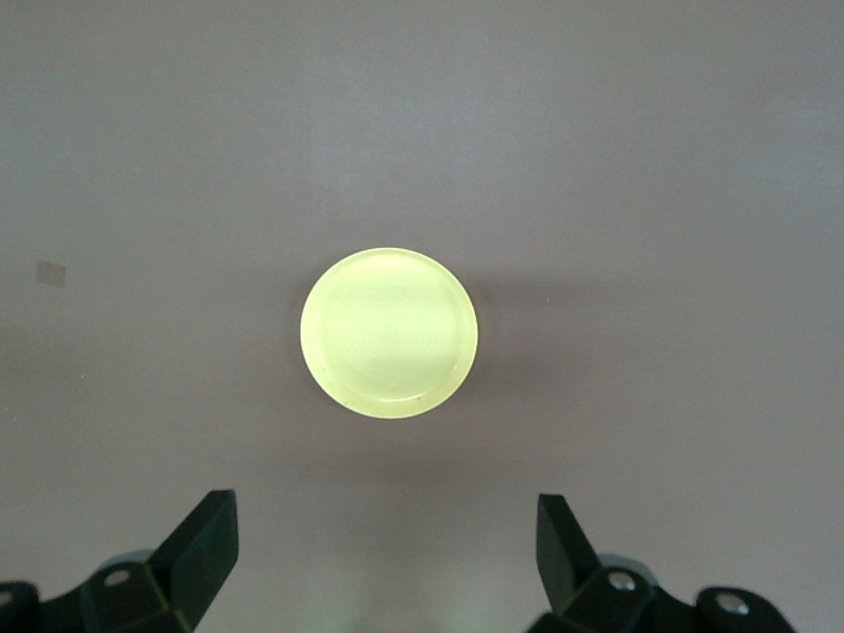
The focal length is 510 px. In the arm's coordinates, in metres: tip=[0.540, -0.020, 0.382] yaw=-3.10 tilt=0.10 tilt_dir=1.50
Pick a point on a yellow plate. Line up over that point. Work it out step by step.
Yellow plate: at (388, 317)
Spot straight below the gripper: (414, 299)
Gap right in the picture ~ -0.028 m
Gap up in the picture ~ -0.019 m
Picture right, in the arm's axes = (cos(yaw), sin(yaw)) = (cos(-3.10), sin(-3.10)) = (-0.999, -0.042)
Picture up, in the arm's axes = (-sin(yaw), cos(yaw)) = (0.042, -0.999)
Move = gap right * picture right + gap up * picture up = -0.028 * (-0.999, -0.042) + (-0.019) * (0.042, -0.999) = (0.027, 0.020) m
Target = tip + move = (0.540, -0.020) + (0.027, 0.020) = (0.567, 0.000) m
Distance to move = sqrt(0.027**2 + 0.020**2) = 0.034 m
Already lined up (within 0.02 m)? 0.034 >= 0.02, so no
